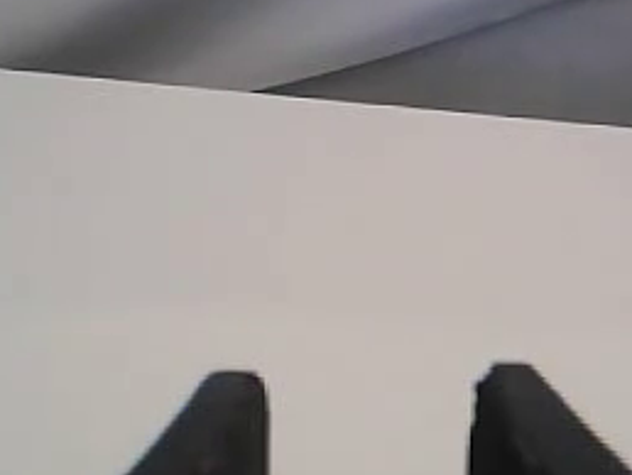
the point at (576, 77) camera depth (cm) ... 99.4
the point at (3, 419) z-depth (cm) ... 44.6
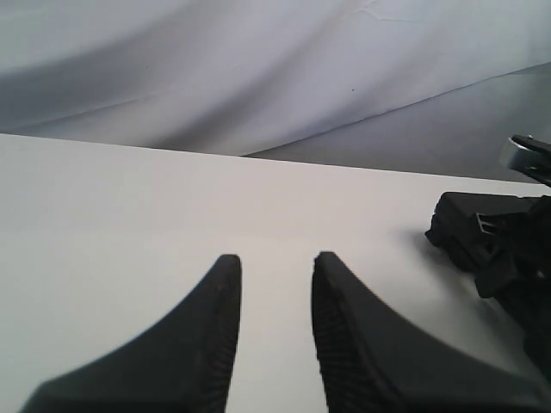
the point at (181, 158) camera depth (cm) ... 69.2
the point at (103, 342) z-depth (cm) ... 35.5
